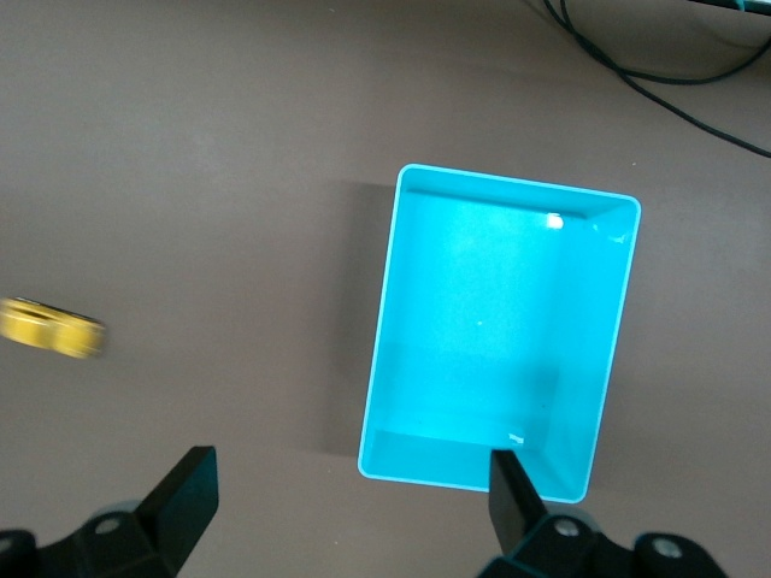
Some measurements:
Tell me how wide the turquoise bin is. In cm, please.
About 25.8 cm
